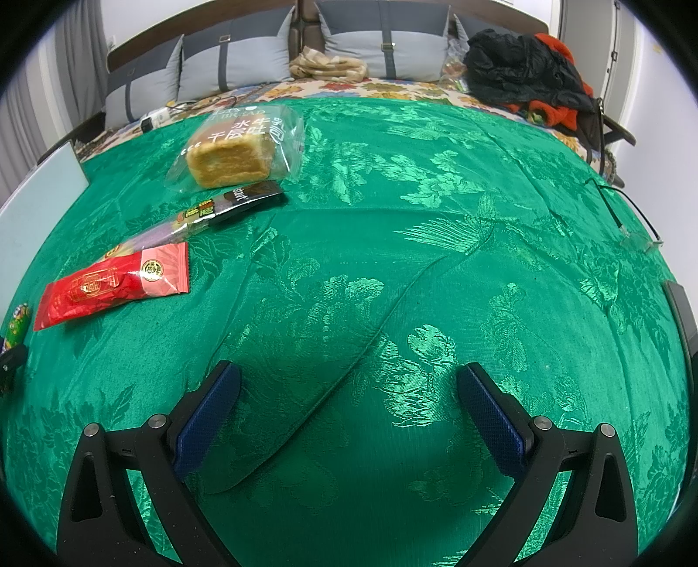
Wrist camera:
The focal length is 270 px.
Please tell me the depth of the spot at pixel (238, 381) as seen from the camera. about 10.5 cm
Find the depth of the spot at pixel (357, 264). about 14.7 cm
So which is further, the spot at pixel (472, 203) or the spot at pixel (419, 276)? the spot at pixel (472, 203)
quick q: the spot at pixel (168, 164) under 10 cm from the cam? no
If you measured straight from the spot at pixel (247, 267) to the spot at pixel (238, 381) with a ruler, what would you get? about 6.8 cm
